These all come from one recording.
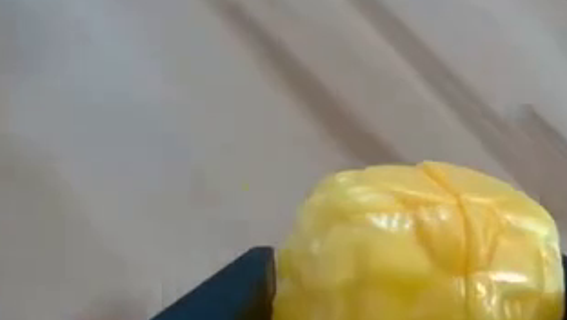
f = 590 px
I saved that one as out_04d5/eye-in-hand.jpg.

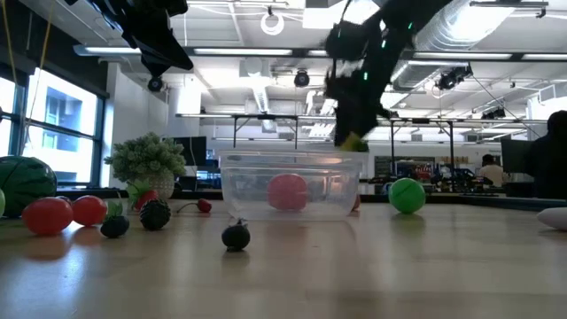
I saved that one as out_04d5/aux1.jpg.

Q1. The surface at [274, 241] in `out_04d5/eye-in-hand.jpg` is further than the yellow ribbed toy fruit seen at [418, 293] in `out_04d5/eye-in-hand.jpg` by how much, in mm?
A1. About 145 millimeters

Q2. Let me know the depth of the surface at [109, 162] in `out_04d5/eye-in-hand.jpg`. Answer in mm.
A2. About 230 millimeters

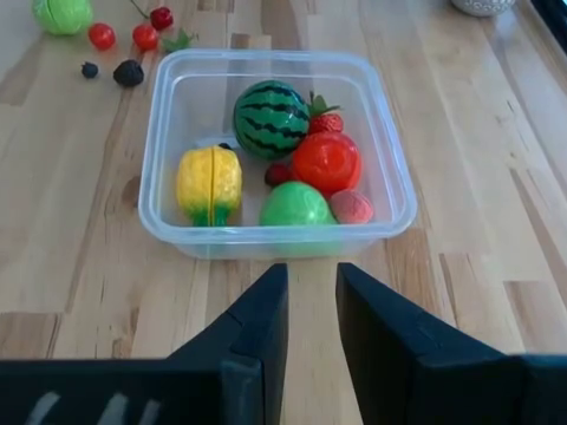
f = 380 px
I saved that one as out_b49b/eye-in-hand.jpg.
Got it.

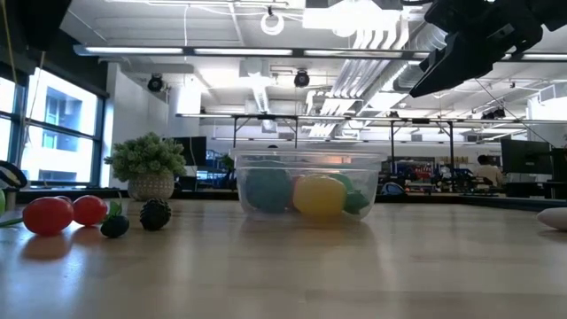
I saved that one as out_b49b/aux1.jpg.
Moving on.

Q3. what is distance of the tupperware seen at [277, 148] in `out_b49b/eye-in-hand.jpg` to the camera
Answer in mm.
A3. About 311 millimeters

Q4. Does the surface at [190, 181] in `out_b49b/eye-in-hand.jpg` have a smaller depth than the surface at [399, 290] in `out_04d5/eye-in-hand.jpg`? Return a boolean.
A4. False

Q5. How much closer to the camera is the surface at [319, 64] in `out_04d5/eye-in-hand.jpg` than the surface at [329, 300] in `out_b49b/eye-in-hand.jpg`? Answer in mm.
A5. 44 millimeters

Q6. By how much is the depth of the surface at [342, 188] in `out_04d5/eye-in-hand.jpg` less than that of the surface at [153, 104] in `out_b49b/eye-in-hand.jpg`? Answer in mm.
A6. 188 millimeters

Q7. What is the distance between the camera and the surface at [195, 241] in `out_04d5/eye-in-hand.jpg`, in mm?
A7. About 223 millimeters

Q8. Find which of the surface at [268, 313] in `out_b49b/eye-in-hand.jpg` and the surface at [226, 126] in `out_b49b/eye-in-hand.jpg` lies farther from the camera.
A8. The surface at [226, 126] in `out_b49b/eye-in-hand.jpg`

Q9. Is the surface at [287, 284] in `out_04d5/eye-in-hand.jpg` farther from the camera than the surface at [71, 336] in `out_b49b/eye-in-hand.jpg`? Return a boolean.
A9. False

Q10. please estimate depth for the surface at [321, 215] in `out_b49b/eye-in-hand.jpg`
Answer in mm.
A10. About 258 millimeters

